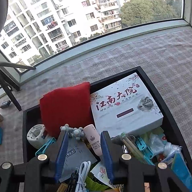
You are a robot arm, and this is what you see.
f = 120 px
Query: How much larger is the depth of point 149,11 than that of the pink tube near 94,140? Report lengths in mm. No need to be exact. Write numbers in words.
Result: two hundred six millimetres
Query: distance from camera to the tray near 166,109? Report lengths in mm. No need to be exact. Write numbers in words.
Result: two hundred nine millimetres
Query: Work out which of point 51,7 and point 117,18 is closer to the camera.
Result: point 51,7
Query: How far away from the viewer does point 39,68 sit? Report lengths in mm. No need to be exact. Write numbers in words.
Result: four hundred twenty-eight millimetres
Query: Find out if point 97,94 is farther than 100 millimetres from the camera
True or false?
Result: true
